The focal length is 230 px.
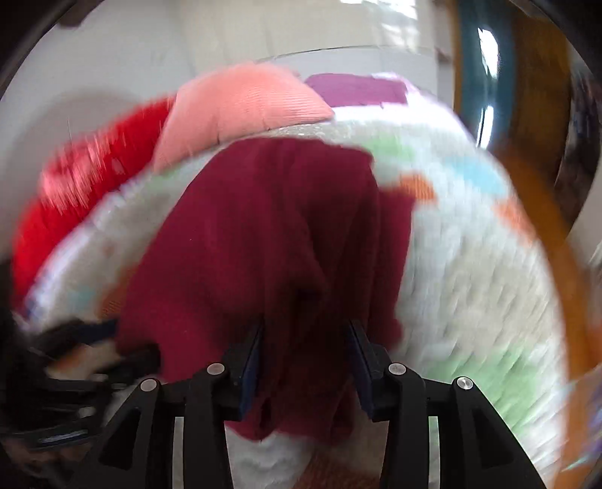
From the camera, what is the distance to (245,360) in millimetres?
82

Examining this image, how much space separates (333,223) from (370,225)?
2.6 centimetres

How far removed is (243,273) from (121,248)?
11.78 inches

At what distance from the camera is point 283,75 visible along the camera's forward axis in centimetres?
39.3

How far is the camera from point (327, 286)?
12.6 centimetres

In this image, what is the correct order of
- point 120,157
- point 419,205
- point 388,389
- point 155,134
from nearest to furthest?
point 388,389
point 419,205
point 120,157
point 155,134

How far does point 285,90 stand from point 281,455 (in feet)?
1.784

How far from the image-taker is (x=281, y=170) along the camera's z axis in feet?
0.546

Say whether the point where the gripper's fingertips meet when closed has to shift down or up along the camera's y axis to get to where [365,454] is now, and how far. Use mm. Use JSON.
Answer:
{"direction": "down", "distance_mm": 64}

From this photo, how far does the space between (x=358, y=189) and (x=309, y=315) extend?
9.4 cm

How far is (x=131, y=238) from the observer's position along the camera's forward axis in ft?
0.965

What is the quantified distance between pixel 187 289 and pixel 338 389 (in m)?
0.107

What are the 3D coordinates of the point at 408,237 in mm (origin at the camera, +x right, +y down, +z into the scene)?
(82, -23, 167)

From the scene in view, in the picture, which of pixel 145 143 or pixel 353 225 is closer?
pixel 353 225

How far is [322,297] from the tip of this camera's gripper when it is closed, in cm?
2.3

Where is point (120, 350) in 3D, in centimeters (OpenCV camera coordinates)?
(-14.9, 6.8, 13.8)

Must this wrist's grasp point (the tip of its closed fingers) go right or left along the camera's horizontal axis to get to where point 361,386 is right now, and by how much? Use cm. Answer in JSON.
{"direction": "right", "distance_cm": 2.1}

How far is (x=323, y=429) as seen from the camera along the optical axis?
3.98 inches

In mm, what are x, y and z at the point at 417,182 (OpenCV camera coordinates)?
(125, -92, 220)

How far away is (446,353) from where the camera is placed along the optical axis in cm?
11.7

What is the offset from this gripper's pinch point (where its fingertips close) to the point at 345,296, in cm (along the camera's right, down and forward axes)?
(2.4, -2.0, 0.1)

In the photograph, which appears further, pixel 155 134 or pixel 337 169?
pixel 155 134

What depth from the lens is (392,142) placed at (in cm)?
29.3

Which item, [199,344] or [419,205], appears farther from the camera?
[419,205]

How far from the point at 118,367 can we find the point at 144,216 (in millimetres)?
317

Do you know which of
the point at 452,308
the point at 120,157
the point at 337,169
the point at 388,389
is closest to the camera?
the point at 388,389

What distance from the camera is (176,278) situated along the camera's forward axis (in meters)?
0.137
